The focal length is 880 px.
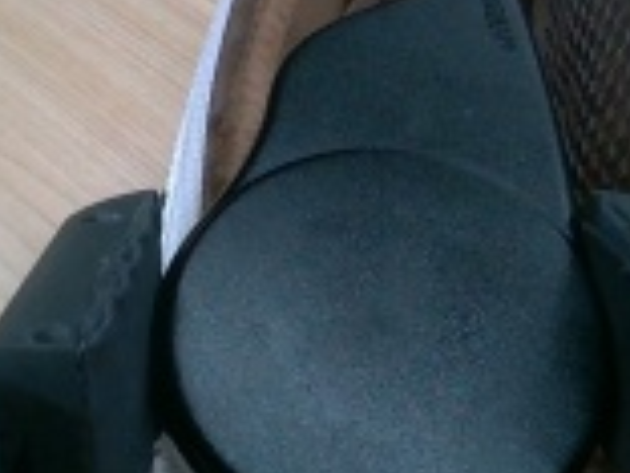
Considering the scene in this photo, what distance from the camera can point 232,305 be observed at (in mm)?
86

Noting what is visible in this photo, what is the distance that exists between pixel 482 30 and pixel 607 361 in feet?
0.170

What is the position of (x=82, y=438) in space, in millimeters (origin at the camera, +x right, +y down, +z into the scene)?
(-18, 16, 69)

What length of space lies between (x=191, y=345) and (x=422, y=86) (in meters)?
0.045

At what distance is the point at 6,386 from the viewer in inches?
2.68

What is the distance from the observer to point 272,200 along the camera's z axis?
0.296 ft

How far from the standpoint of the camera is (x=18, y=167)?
0.266 metres

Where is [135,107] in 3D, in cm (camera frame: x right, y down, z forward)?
(-5.7, -4.1, 27.5)

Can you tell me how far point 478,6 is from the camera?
123 mm

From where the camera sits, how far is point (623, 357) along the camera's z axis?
0.276 ft

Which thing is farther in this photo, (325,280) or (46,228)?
(46,228)

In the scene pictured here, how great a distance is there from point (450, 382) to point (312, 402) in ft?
0.043

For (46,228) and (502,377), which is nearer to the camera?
(502,377)

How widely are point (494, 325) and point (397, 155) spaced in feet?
0.067

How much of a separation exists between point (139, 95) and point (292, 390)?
0.212 m

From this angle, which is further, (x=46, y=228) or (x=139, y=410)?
(x=46, y=228)

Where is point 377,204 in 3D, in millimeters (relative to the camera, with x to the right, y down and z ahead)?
(6, -3, 90)

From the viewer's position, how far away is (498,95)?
10.7cm

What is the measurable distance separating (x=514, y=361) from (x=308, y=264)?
22 millimetres

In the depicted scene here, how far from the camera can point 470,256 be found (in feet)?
0.290

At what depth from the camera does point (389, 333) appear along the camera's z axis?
3.33 inches
